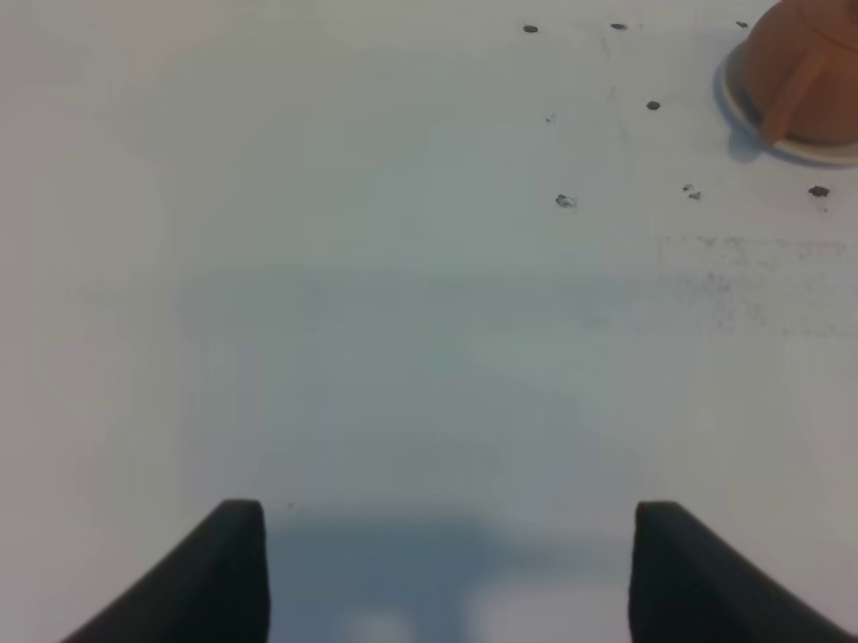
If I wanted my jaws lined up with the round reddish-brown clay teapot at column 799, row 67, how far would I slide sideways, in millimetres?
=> 181 mm right.
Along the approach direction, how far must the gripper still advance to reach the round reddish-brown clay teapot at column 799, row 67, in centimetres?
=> 32.8 cm.
